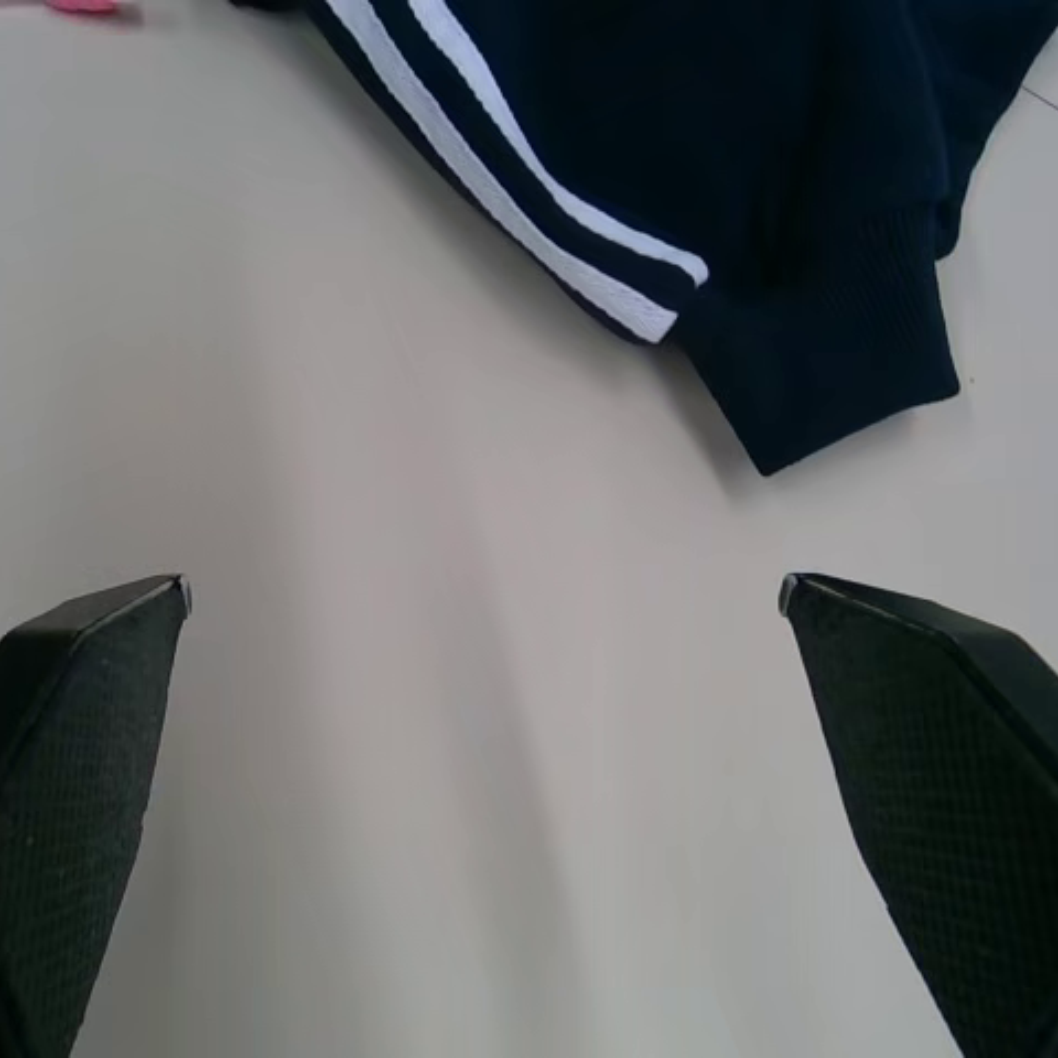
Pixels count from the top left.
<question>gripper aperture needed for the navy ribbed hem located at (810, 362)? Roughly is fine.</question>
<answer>2 inches</answer>
